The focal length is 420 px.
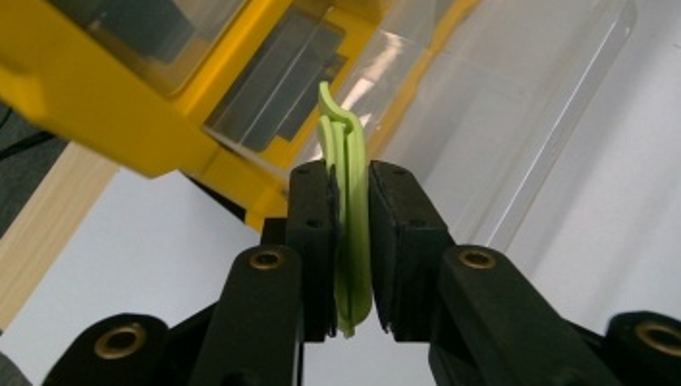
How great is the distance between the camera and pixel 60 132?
0.11m

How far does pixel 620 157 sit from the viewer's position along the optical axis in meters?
0.32

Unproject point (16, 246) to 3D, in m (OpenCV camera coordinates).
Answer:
(-0.356, 0.058, 0.439)

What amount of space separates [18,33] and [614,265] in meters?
0.35

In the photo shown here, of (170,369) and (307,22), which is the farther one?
(307,22)

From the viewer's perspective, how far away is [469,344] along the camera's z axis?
6.4 cm

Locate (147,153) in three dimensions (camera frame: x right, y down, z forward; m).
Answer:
(-0.064, -0.013, 0.135)

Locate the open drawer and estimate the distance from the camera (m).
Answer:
[500,110], 0.350 m

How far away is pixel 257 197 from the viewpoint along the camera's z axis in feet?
0.73

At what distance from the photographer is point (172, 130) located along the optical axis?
5.51 inches

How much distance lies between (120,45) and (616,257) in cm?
33.2

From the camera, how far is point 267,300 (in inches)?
2.48

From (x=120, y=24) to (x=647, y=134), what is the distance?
359 millimetres

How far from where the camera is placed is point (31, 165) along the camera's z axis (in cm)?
132.0

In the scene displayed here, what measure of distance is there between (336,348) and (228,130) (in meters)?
0.18

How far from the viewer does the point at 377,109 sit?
9.40 inches

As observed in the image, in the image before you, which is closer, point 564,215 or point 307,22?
point 307,22

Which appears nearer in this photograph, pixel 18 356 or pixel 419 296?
pixel 419 296
